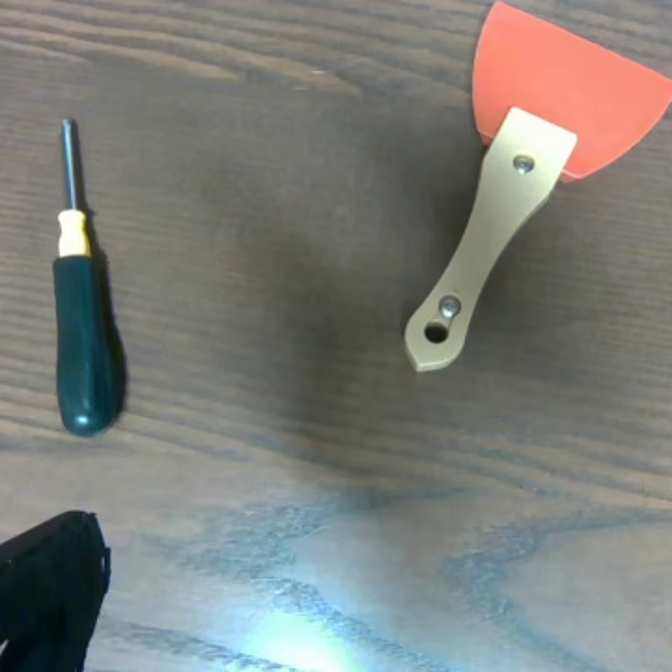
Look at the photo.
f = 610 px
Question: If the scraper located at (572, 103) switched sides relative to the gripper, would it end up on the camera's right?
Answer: no

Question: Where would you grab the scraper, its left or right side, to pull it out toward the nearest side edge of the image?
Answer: right

